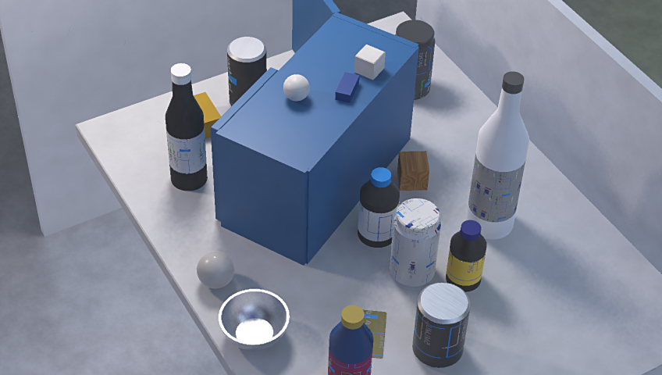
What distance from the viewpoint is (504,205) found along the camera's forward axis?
1.944m

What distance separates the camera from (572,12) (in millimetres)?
2016

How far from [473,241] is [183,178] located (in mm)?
489

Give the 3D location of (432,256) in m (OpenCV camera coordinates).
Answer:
(0.152, 0.103, 1.886)

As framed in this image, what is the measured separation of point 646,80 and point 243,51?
2.160ft

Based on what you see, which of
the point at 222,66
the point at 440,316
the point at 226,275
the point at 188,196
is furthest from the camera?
the point at 222,66

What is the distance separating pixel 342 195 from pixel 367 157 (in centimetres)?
7.9

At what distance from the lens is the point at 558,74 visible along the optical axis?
2084 mm

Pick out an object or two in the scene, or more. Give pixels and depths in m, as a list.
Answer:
- jar (414, 242): 1.848 m
- block (369, 62): 1.930 m

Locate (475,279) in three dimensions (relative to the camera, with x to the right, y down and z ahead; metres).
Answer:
(0.217, 0.138, 1.905)

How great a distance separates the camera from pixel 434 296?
69.70 inches

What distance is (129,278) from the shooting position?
272.1 centimetres

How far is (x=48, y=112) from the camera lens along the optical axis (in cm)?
257.6

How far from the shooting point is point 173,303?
2.676 meters

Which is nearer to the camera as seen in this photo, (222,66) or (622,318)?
(622,318)

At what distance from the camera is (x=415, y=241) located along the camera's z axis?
6.057 ft

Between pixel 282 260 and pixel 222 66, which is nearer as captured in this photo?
pixel 282 260

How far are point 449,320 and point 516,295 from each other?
0.213 metres
